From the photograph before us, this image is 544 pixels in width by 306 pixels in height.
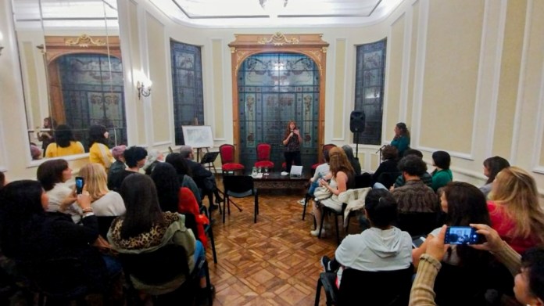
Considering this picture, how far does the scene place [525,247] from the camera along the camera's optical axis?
1.45 m

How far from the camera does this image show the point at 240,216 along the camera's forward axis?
4047 mm

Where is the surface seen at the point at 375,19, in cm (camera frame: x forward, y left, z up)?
(595, -235, 303)

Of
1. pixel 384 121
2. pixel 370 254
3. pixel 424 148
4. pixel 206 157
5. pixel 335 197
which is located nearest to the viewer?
pixel 370 254

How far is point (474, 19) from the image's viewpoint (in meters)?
3.14

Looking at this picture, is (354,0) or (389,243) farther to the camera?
(354,0)

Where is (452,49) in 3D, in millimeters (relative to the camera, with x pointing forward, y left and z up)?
(3533, -2435, 1388)

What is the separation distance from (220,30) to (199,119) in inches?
86.3

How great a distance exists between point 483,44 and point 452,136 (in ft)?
3.83

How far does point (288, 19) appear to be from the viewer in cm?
617

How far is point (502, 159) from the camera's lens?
2.34 metres

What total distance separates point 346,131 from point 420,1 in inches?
120

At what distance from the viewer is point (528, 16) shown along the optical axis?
2.39m

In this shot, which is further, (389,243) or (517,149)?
(517,149)

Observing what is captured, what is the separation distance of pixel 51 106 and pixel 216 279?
2616 mm

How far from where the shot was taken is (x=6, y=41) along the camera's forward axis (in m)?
2.41

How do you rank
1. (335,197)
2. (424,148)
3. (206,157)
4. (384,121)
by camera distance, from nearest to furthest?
(335,197), (424,148), (206,157), (384,121)

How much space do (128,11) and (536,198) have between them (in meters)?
5.43

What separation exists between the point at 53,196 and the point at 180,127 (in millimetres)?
4451

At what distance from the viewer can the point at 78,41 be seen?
3373mm

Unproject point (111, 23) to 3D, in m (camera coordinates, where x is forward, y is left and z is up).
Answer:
(3.88, 2.37, 1.91)

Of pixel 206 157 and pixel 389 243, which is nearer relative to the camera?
pixel 389 243

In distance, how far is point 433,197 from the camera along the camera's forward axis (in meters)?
2.23
